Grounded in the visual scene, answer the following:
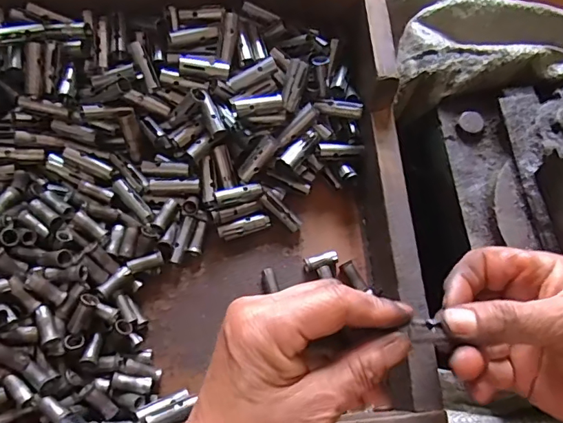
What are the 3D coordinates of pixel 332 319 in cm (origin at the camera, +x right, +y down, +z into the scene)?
(2.3, 4.8, 21.3)

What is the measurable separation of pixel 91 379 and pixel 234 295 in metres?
0.109

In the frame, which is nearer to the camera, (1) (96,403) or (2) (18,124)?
(1) (96,403)

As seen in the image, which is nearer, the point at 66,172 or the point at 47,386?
the point at 47,386

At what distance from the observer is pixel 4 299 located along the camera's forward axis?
0.955 feet

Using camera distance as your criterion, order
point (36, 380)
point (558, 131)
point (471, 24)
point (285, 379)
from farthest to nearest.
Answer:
point (471, 24), point (558, 131), point (36, 380), point (285, 379)

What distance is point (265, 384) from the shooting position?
0.667 feet

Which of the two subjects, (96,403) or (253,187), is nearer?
(96,403)

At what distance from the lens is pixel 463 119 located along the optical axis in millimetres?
366

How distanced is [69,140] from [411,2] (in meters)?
0.308

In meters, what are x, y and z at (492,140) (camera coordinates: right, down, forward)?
(0.161, -0.054, 0.364)

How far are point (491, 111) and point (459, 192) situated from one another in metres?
0.069

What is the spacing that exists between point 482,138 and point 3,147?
1.179 ft

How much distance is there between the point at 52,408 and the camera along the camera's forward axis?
284mm

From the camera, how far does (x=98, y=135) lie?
0.357 meters

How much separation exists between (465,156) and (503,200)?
4.6 cm

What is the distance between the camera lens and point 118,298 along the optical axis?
329mm

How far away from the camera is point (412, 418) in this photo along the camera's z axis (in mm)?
274

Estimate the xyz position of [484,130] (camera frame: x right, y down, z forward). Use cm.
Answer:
(15.6, -6.2, 36.7)

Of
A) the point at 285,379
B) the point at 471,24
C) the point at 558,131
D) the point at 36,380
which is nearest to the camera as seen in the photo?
the point at 285,379

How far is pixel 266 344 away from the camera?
204 mm

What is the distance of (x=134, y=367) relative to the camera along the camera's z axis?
31.6 cm

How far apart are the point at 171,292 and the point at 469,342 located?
0.683 feet
